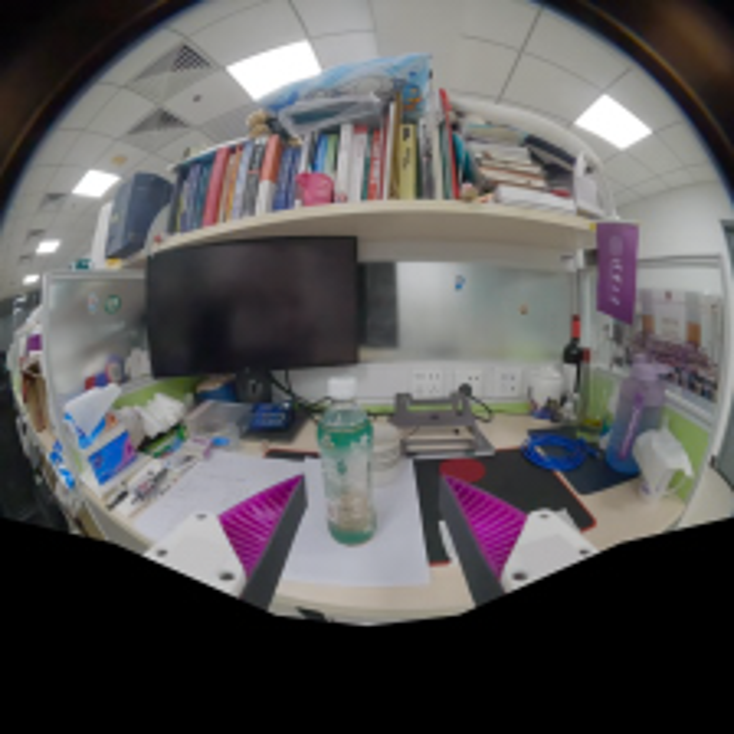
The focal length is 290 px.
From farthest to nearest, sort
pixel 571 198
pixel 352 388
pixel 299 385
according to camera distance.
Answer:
pixel 299 385 > pixel 571 198 > pixel 352 388

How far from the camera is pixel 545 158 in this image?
1.363 feet

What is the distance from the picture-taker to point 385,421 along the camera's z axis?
74.9cm

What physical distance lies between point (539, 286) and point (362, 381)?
22.48 inches

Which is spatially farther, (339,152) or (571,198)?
(339,152)

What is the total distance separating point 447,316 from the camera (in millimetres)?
735

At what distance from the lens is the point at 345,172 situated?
47.8 centimetres

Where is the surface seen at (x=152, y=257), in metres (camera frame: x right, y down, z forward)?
(-0.558, -0.281, 0.538)

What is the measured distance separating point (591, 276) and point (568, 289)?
98mm

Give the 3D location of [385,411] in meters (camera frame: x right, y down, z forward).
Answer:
(0.046, 0.123, 0.775)

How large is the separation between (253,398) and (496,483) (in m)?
0.622

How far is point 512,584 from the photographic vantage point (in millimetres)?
55

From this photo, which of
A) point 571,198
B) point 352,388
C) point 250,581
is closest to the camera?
point 250,581

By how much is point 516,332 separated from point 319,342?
53.1 cm

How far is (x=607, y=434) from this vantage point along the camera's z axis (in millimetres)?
439

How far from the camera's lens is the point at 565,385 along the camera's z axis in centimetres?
63.9

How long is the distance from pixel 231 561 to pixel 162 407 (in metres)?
0.674

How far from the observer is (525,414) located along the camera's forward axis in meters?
0.711

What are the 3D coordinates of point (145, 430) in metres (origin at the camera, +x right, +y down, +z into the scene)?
(-0.502, 0.147, 0.486)

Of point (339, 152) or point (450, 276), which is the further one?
point (450, 276)

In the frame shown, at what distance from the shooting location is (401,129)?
1.525 ft

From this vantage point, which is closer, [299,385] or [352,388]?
[352,388]

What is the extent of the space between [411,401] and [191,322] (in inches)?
22.65
